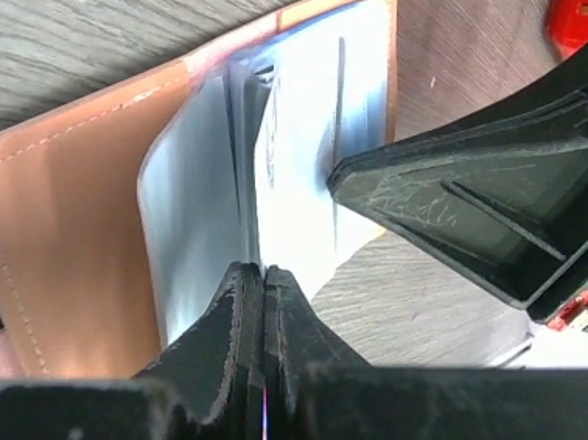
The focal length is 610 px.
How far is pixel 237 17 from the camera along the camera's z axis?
159 millimetres

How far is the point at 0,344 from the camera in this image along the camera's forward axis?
12.3 centimetres

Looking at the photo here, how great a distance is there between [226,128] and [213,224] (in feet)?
0.085

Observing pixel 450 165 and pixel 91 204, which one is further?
pixel 450 165

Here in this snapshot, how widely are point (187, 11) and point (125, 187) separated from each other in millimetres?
45

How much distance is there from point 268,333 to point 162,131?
63 mm

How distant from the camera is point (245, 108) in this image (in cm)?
15.3

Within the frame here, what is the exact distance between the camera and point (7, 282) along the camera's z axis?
0.121 metres

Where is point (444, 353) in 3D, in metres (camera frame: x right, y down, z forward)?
(0.106, 0.095, 0.438)

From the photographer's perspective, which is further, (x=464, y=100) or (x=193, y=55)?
(x=464, y=100)

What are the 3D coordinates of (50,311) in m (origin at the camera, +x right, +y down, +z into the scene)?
(-0.053, 0.020, 0.131)

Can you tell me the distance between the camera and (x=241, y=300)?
116 millimetres

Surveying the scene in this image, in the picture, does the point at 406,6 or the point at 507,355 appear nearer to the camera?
the point at 406,6

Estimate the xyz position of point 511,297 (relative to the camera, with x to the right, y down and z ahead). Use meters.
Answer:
(0.074, 0.026, 0.210)

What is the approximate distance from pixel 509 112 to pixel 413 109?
75 millimetres

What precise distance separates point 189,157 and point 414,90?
0.489 feet

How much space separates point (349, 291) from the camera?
0.881 ft

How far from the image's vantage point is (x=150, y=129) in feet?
0.461

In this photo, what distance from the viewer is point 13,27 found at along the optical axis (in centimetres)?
10.9

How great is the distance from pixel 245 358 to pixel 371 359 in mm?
239

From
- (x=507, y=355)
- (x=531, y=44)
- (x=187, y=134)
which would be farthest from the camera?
(x=507, y=355)

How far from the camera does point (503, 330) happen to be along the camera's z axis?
604mm

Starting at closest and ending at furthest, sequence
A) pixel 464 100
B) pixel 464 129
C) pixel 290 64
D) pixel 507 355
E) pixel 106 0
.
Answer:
1. pixel 106 0
2. pixel 290 64
3. pixel 464 129
4. pixel 464 100
5. pixel 507 355
